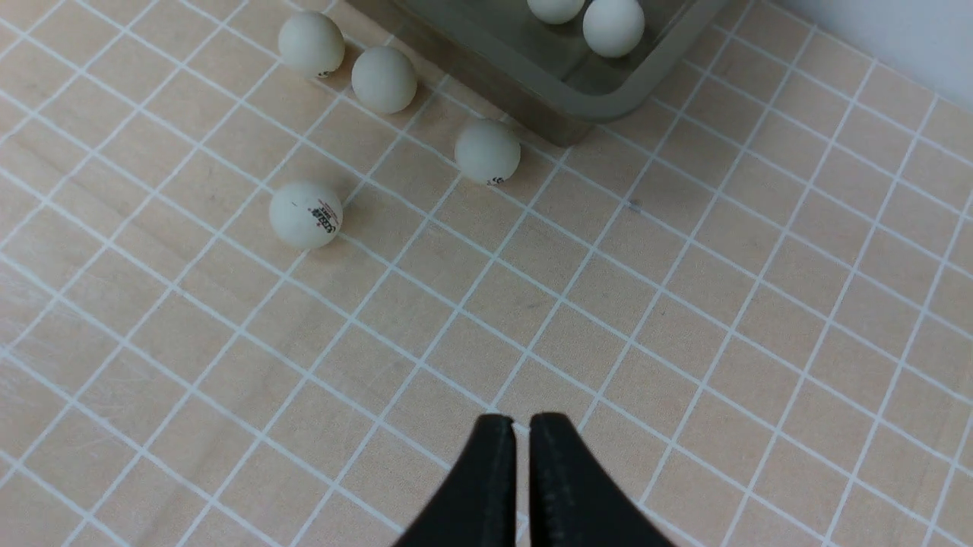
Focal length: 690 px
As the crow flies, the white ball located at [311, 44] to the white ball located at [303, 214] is 12cm.
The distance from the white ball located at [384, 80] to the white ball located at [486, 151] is 8cm.
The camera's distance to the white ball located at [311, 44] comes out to 42cm.
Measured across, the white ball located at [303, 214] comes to 4cm.
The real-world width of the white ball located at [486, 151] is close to 4cm.
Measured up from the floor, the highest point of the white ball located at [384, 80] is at 4cm.
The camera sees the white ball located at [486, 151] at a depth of 41cm.
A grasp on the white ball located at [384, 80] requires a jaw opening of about 4cm.
